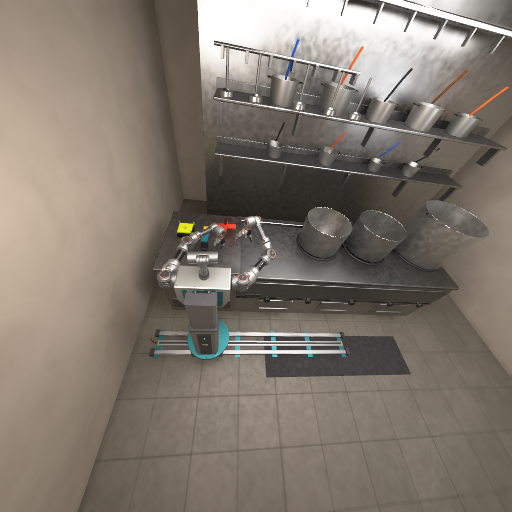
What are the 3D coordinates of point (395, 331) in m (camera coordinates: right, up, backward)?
(1.946, -1.053, -2.729)

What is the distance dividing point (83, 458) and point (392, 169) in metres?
4.231

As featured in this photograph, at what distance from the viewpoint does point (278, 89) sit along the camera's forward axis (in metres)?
1.774

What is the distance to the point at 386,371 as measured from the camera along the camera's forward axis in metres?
2.359

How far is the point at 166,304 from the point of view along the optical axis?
8.165ft

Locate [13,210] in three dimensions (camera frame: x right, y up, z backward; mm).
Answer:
(-1077, 202, -869)

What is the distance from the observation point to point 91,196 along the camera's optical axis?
4.412 feet

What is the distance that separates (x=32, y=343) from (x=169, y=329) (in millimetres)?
1378

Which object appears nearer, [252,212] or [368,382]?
[368,382]

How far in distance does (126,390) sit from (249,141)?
9.643 feet

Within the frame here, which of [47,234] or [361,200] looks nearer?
[47,234]

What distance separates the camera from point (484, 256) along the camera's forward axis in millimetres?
2894

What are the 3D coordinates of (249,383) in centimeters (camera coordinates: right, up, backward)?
(-6.9, -135.4, -207.8)

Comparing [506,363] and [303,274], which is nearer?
[303,274]

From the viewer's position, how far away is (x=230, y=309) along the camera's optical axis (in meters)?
2.512

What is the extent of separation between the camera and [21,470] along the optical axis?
0.983 meters

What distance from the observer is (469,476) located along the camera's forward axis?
1.863 m

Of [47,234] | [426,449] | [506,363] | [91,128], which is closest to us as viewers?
[47,234]

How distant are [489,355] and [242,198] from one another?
4.130 meters

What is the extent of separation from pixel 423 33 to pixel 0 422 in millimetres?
3927

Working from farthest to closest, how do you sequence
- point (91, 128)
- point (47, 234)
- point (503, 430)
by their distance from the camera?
point (503, 430), point (91, 128), point (47, 234)

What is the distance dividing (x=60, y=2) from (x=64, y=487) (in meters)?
2.857

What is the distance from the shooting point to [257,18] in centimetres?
166.3
